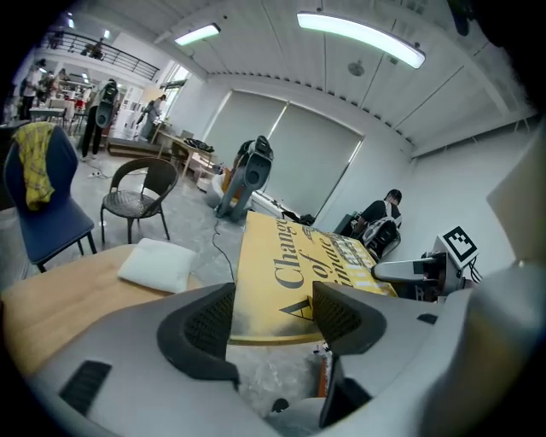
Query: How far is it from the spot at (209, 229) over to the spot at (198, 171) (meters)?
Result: 1.76 meters.
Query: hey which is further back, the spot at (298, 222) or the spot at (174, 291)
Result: The spot at (298, 222).
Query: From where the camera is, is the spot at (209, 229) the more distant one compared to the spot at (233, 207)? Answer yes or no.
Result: No.
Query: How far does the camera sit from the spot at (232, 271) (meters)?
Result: 1.18 meters.
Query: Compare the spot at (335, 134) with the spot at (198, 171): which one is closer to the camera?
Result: The spot at (335, 134).
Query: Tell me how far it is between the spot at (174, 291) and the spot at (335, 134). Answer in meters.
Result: 3.04 meters.
